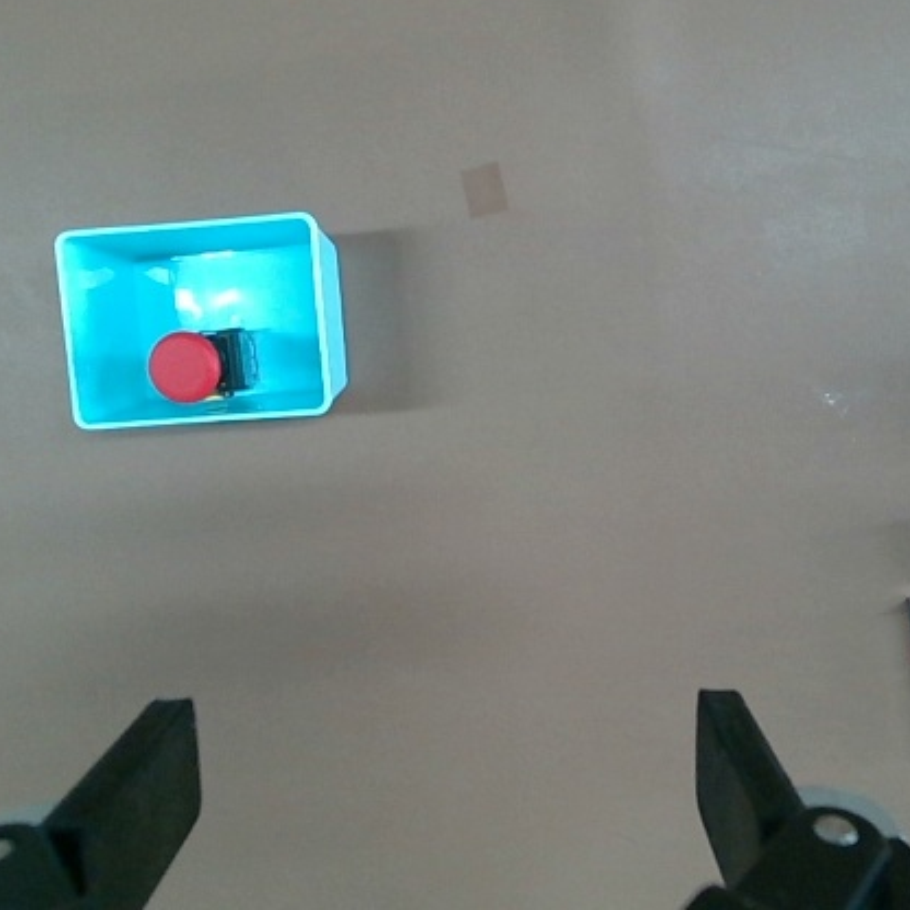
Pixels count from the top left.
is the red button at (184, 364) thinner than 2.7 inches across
Yes
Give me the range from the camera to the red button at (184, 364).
449 millimetres
